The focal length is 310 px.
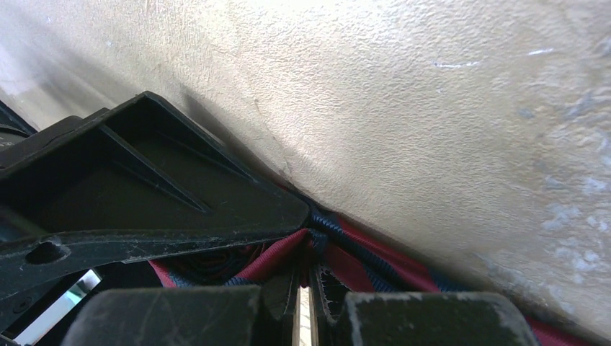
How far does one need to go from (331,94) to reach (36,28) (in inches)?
7.79

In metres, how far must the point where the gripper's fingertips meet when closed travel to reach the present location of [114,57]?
0.13

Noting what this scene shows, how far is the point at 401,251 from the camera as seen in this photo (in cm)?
11.5

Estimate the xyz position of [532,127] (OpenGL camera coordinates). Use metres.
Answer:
(0.045, 0.010, -0.063)

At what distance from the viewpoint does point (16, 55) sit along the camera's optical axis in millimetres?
233

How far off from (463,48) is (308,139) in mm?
55

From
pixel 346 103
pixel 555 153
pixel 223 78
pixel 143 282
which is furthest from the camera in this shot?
pixel 143 282

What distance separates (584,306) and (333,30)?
99 mm

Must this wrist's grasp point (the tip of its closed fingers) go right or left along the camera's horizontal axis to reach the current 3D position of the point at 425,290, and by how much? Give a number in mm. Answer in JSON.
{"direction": "right", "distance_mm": 40}

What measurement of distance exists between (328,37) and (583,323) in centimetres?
10.5

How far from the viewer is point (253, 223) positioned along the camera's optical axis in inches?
4.48

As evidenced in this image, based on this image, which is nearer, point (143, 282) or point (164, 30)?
point (164, 30)

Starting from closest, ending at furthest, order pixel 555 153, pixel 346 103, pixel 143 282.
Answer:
pixel 555 153, pixel 346 103, pixel 143 282

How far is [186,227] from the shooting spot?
0.352ft

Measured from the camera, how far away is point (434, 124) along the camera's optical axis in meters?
0.07

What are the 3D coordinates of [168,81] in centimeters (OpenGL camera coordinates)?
(-6.0, 4.1, -13.1)

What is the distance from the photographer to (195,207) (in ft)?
0.37

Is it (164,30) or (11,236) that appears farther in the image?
(164,30)

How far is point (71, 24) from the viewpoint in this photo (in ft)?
0.49

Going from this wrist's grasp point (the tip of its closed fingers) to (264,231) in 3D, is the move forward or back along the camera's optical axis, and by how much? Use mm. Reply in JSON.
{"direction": "back", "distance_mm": 33}

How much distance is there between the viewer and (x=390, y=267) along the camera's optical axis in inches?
4.34

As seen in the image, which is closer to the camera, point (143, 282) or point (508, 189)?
point (508, 189)

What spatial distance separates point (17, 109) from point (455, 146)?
0.48m

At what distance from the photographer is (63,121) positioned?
122 mm

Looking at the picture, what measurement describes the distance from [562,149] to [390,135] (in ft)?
0.12

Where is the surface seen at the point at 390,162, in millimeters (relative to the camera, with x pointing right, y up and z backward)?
(23, 4, -90)

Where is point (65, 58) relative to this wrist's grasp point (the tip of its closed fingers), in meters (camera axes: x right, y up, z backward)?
(-0.141, 0.106, -0.035)
